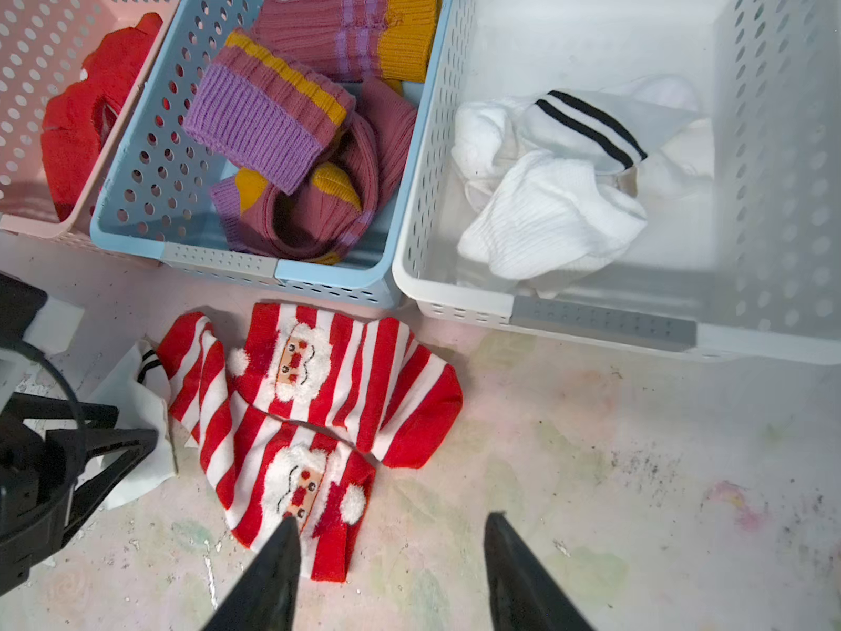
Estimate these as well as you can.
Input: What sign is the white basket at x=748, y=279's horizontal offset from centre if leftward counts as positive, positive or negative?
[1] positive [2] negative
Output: 2
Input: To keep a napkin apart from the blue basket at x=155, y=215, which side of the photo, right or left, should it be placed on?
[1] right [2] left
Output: 1
